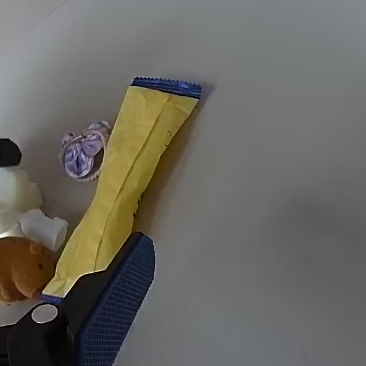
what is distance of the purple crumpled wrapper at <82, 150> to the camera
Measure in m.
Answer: The purple crumpled wrapper at <82, 150> sits about 0.226 m away.
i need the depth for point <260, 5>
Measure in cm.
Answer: Roughly 26.9 cm.
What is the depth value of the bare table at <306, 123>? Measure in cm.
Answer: About 19.1 cm from the camera.
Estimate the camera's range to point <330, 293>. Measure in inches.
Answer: It's 5.6 in away.
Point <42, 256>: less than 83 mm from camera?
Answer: no
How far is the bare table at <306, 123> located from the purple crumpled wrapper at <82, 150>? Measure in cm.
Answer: That's roughly 13.2 cm.
